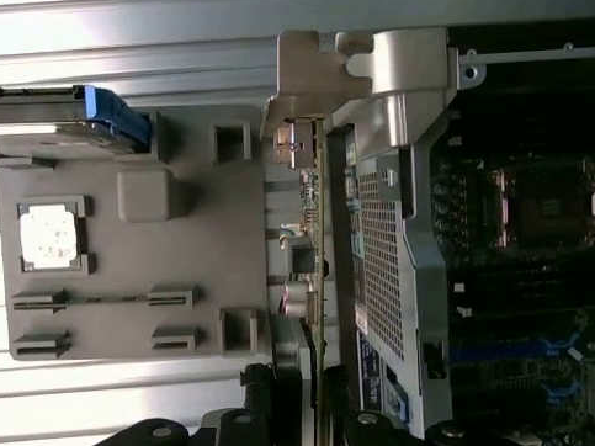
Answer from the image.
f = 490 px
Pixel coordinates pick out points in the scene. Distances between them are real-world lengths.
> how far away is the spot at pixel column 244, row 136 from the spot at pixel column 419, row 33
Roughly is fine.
Roughly 16 centimetres in a straight line.
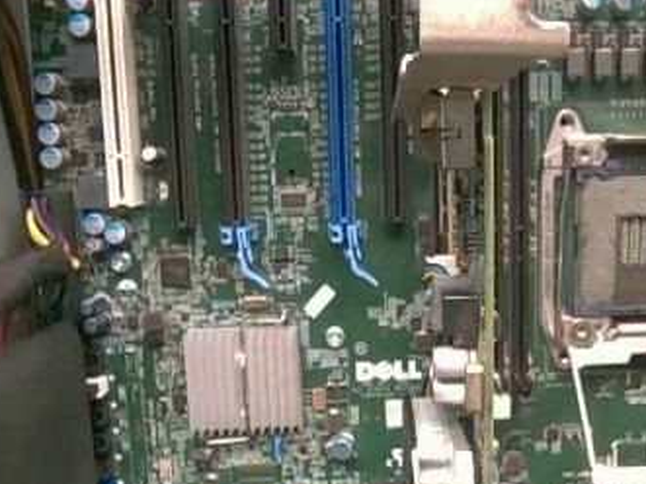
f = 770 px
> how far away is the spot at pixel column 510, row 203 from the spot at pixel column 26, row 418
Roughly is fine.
Roughly 19 centimetres in a straight line.
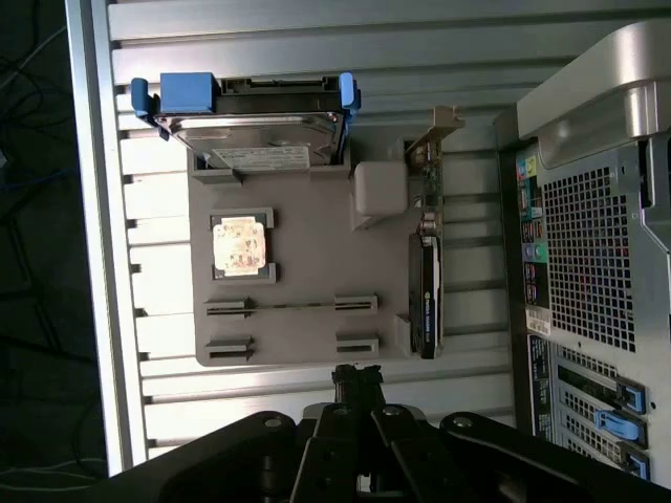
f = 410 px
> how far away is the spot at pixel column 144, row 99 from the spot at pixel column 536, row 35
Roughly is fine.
Roughly 35 centimetres in a straight line.
